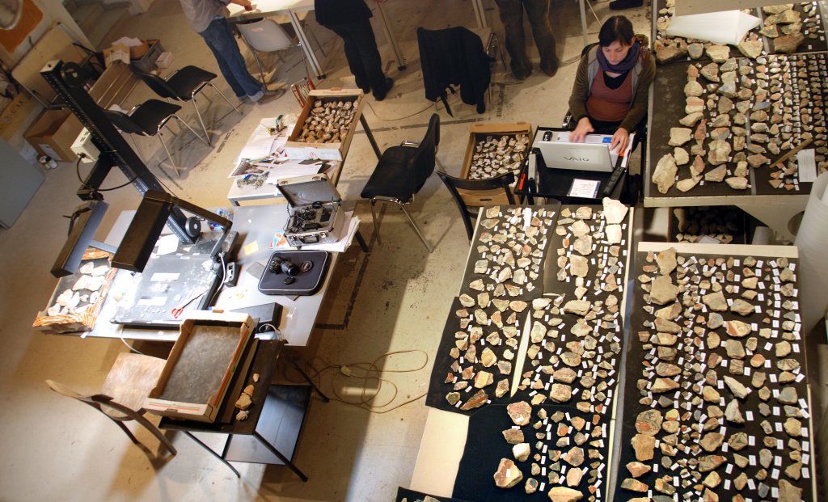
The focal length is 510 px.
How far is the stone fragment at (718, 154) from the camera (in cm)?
272.9
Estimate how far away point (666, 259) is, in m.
2.375
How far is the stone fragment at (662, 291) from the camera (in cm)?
230.5
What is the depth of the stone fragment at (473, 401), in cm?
230.1
